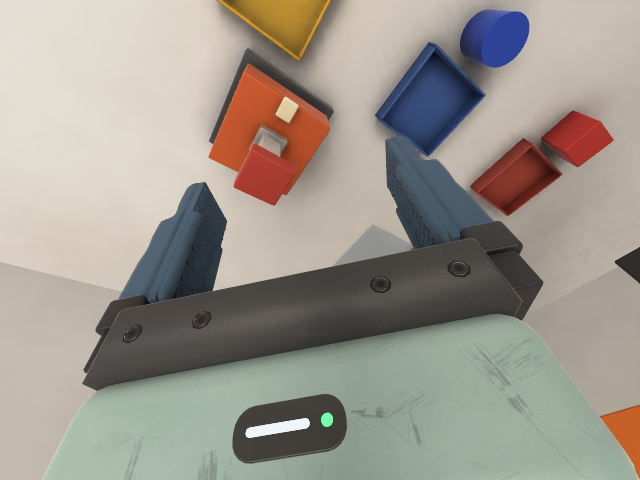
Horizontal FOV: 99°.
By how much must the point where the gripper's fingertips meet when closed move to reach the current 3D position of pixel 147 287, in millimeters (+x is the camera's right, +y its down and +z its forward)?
(-47, 47, -59)

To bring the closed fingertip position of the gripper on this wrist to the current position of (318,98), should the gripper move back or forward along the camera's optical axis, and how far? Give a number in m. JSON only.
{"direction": "forward", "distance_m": 0.165}

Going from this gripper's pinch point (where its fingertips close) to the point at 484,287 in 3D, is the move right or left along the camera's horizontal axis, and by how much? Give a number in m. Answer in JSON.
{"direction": "right", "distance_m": 0.045}

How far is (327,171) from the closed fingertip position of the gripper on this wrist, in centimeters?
24.9

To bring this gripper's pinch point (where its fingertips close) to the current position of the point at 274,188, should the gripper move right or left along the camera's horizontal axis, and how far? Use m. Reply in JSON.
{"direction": "left", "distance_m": 0.028}

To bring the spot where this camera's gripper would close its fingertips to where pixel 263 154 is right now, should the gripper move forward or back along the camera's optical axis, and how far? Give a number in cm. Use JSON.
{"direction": "forward", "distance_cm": 6.7}

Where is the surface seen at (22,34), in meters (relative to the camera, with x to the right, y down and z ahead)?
(-0.286, -0.197, 0.262)

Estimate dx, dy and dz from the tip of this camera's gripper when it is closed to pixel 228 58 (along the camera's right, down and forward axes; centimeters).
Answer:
(-8.6, -16.2, 13.9)

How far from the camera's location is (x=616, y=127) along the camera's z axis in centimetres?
38.4

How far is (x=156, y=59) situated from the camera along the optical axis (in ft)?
0.933

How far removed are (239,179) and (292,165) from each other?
46mm

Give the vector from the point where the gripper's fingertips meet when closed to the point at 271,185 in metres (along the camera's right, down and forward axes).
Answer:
(-0.031, -0.016, 0.085)

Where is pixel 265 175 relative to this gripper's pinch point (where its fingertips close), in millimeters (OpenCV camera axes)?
(-34, -23, 78)

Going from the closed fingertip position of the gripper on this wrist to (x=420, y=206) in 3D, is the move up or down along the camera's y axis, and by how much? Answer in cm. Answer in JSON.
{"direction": "down", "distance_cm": 1.9}

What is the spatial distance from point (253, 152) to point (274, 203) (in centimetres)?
5.0

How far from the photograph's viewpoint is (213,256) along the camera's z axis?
133 mm

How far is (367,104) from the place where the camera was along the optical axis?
333mm

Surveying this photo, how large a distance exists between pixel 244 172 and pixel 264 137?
62 mm

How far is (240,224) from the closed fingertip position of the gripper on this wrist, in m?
0.310

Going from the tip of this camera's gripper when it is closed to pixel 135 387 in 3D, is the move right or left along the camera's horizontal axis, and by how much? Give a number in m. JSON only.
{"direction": "left", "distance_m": 0.027}
